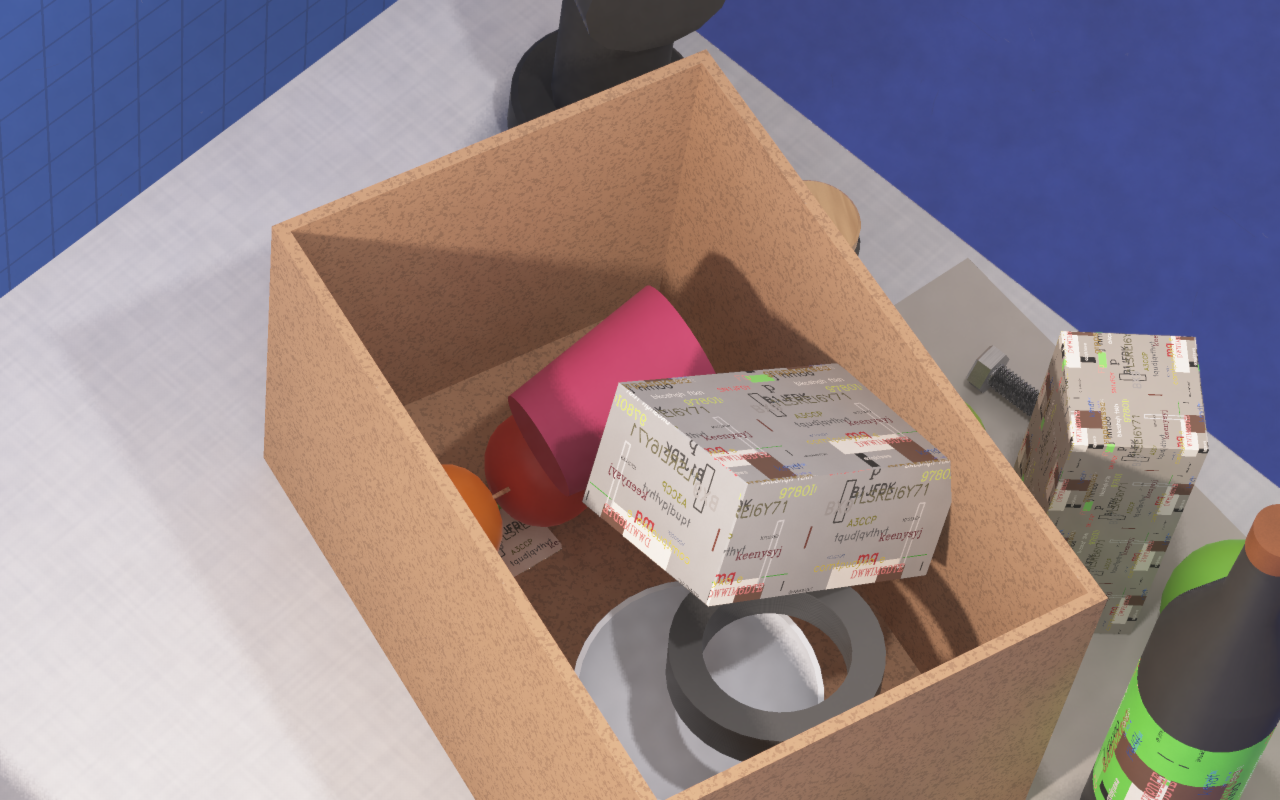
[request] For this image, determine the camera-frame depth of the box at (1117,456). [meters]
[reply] Relative to the camera, the box at (1117,456) sits at a depth of 1.93 m.
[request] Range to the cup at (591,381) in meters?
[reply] The camera is separated from the cup at (591,381) by 1.97 m.
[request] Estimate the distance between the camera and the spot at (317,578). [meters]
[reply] From where the picture was taken, the spot at (317,578) is about 2.05 m away.
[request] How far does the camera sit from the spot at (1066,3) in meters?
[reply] The estimated depth of the spot at (1066,3) from the camera is 3.24 m.
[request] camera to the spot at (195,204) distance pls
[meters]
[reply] Looking through the camera, the spot at (195,204) is about 2.18 m away.
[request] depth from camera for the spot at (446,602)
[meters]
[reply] The depth of the spot at (446,602) is 1.89 m.
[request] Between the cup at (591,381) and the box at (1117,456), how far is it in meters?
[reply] The distance from the box at (1117,456) to the cup at (591,381) is 0.28 m.
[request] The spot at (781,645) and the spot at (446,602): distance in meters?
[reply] The actual distance between the spot at (781,645) and the spot at (446,602) is close to 0.18 m.
